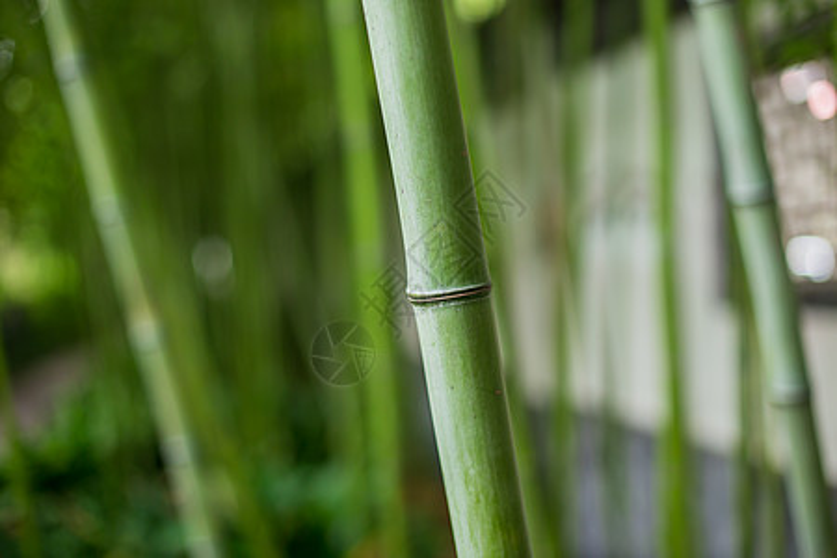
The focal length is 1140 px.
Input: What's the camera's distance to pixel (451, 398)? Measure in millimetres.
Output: 603
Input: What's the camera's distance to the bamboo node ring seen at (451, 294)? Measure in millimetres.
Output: 594
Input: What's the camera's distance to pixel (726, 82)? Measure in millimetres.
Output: 739
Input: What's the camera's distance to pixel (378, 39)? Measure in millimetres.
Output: 581
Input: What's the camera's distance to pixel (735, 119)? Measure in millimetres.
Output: 743
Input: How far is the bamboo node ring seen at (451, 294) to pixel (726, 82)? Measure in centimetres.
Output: 26.9
